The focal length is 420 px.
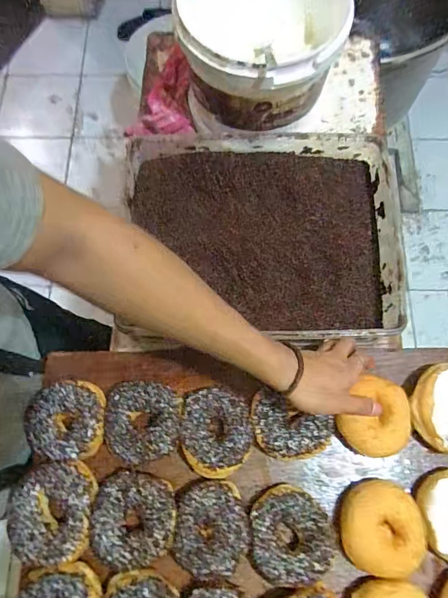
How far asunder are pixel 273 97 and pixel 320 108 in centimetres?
16.1

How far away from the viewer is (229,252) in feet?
1.937

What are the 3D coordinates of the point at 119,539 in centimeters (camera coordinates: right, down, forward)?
(-11.6, 26.5, 46.7)

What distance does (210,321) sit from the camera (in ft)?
1.231

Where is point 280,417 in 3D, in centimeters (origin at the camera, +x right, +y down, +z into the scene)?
(6.8, 14.1, 50.8)

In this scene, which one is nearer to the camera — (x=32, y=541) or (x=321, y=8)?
(x=32, y=541)

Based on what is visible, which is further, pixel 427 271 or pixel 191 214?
pixel 427 271

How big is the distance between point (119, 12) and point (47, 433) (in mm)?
1930

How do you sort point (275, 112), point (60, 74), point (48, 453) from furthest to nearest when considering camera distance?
point (60, 74) > point (275, 112) > point (48, 453)

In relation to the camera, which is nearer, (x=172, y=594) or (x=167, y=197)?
(x=172, y=594)

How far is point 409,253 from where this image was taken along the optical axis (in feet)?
4.956

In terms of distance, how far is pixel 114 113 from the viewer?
1723mm

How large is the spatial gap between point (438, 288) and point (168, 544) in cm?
135.2

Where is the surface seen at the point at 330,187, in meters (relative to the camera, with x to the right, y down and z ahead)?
(0.155, -0.162, 0.616)

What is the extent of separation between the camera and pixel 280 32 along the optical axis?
798 mm

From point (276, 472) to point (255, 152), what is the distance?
436 mm

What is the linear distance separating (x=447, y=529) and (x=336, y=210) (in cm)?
41.6

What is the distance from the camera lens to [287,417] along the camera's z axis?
50.8cm

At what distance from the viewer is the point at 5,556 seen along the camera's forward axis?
1.299 meters

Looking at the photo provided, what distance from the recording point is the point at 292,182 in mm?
611

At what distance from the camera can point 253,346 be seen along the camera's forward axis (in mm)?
395

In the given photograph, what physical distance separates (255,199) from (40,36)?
68.99 inches

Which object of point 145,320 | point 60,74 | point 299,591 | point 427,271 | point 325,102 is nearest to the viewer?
point 145,320
